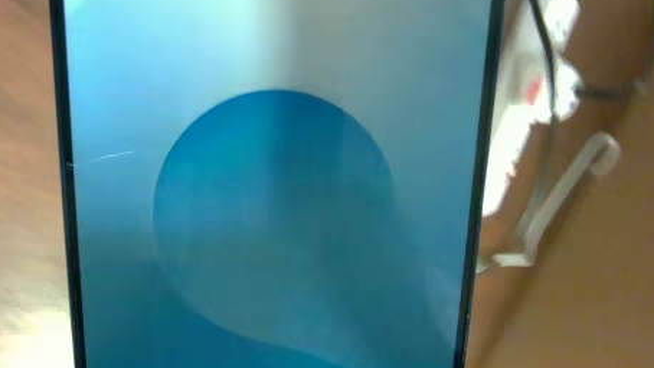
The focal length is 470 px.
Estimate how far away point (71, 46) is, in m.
0.078
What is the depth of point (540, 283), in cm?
80.4
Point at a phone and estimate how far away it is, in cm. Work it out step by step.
Location: (275, 111)
Edge pixels: (66, 249), (476, 249)
Span in the image = 476 − 66 = 410 px
Physical span ≈ 7.7 cm
Depth = focal length × physical span / span in the image = 470 × 7.7 / 410 = 8.8 cm
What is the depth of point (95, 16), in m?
0.078
